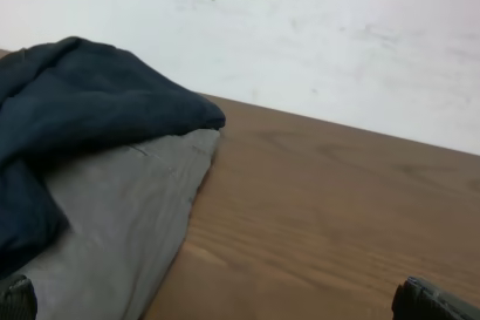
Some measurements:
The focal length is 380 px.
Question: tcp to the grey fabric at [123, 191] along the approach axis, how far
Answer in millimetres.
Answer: 191 mm.

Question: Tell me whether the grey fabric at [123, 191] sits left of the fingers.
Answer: Yes.

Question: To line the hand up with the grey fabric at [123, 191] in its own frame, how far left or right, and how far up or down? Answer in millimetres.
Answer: Left: 75 mm, down: 82 mm.

